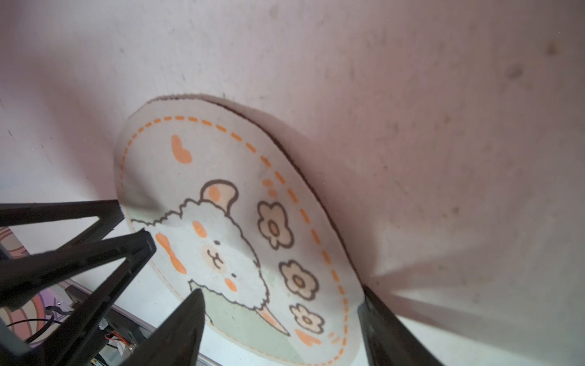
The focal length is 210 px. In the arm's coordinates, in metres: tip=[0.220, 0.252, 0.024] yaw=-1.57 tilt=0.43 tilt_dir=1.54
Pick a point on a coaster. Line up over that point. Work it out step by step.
Coaster: at (212, 188)
Where the gripper would land: (296, 278)
Offset right in the image ≈ -0.048 m
Offset up in the image ≈ 0.038 m
Image right, in the arm's axes = (cos(yaw), sin(yaw)) = (cos(-1.57), sin(-1.57)) = (0.001, -1.000)
Image up, in the arm's axes = (-sin(yaw), cos(yaw)) = (1.000, 0.001)
Move = offset right * image right + offset up * image up = -0.048 * (0.001, -1.000) + 0.038 * (1.000, 0.001) = (0.038, 0.048) m
Goal = tip + move = (0.220, 0.252) + (0.038, 0.048) = (0.258, 0.300) m
Distance to move = sqrt(0.038^2 + 0.048^2) = 0.061 m
Lined up to begin with (within 0.02 m)? 0.061 >= 0.02, so no
